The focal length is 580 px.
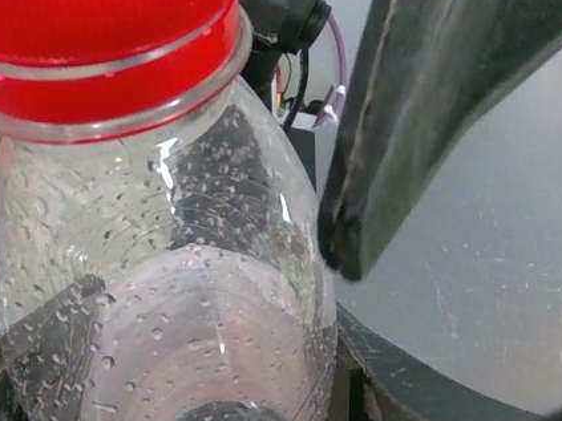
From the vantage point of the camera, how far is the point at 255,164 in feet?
0.230

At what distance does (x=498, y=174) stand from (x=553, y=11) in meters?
0.563

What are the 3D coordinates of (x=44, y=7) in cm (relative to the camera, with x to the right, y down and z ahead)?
(-1.9, -1.6, 4.5)

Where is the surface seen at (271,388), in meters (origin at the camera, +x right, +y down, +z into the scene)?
(-0.001, 0.024, 0.078)

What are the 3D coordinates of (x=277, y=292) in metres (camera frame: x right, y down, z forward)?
(-0.001, 0.011, 0.074)

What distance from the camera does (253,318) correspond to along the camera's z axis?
73 millimetres

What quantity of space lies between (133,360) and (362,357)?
0.128 ft

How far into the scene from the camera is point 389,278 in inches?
19.82

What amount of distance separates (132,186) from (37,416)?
39 mm

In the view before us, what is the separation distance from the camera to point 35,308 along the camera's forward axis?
70mm

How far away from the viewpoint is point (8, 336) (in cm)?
7.4

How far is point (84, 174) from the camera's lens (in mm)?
60

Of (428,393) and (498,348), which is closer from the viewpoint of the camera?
(428,393)

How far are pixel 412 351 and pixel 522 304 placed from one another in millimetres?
137

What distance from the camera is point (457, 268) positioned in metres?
0.538

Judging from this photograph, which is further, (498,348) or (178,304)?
(498,348)

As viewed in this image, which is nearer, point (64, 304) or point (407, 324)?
point (64, 304)

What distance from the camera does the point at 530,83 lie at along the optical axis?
28.27 inches

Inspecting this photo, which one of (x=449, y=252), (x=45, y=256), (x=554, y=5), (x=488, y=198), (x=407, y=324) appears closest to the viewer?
(x=45, y=256)

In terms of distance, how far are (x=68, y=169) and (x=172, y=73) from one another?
16mm

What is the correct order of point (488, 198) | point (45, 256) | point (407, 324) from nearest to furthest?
1. point (45, 256)
2. point (407, 324)
3. point (488, 198)

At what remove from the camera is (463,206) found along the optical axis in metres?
0.579

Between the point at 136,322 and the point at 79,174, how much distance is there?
0.020 meters
